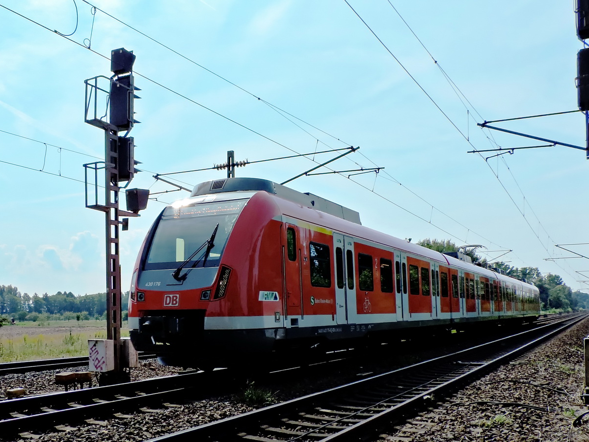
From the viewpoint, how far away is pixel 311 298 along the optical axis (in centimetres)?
1071

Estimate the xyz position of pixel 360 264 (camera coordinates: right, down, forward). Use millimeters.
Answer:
(1502, 1005, 13186)

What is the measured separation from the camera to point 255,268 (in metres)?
9.32

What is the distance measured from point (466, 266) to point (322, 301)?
14.7 m

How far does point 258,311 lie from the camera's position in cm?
915

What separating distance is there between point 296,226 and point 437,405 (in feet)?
13.0

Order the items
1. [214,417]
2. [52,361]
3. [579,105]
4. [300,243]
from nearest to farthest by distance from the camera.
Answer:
[214,417] → [579,105] → [300,243] → [52,361]

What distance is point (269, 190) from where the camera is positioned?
36.3ft

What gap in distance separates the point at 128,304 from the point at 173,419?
3.69 meters

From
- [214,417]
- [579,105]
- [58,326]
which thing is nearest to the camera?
[214,417]

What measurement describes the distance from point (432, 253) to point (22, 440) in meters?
15.8

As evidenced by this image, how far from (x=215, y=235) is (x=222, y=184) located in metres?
1.91

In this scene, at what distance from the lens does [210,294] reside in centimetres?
910

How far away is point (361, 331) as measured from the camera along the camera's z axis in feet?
41.9

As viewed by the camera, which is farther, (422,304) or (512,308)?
(512,308)

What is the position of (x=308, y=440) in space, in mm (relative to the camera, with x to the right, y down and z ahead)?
(154, 2378, 6235)

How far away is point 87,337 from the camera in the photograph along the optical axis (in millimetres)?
28821

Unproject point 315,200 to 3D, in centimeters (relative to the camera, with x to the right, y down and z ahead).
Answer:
(47, -45, 1275)

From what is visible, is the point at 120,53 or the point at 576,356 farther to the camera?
the point at 576,356

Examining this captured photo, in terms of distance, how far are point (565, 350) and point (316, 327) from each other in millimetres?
12381

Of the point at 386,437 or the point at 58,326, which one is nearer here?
the point at 386,437

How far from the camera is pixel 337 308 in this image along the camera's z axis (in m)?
11.7

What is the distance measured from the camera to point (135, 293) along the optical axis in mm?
10021
